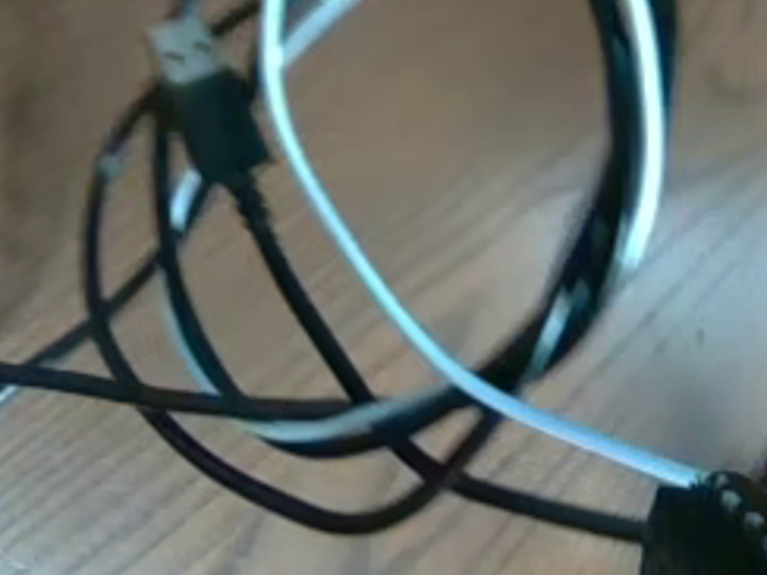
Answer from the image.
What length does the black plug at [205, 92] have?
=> 3.5 cm
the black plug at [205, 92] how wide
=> 1.6 cm
